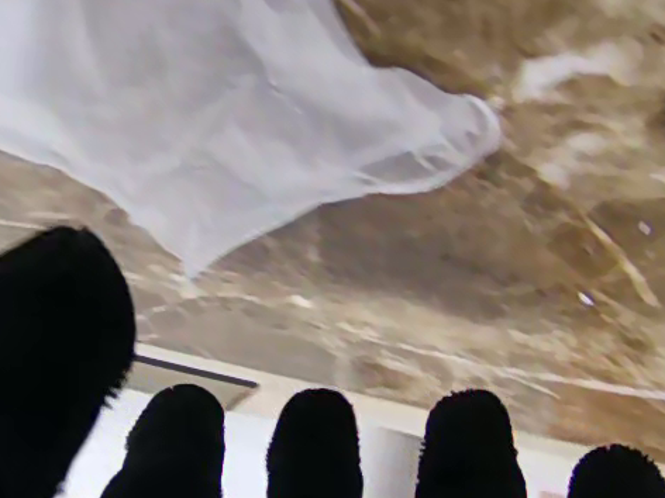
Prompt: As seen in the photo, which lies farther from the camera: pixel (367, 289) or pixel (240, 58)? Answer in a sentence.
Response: Pixel (367, 289), it's more distant.

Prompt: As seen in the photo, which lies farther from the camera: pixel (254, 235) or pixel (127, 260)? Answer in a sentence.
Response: Pixel (127, 260), it's more distant.

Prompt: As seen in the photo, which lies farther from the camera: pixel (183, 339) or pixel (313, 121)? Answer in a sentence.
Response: Pixel (183, 339), it's more distant.

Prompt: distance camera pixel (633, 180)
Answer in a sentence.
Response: The camera is 18.9 cm from pixel (633, 180).

